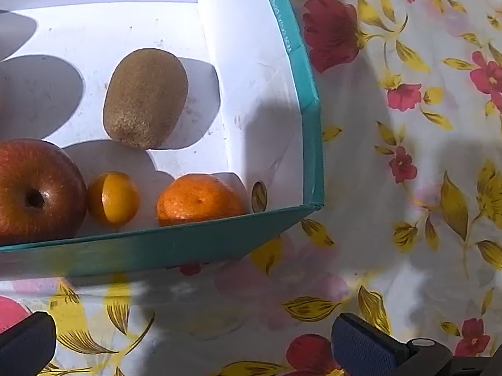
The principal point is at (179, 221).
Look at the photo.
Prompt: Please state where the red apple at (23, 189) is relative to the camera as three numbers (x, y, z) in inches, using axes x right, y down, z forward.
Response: -3.2, -0.5, 7.8

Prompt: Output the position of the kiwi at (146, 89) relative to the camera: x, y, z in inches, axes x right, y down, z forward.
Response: -1.0, -2.9, 9.3

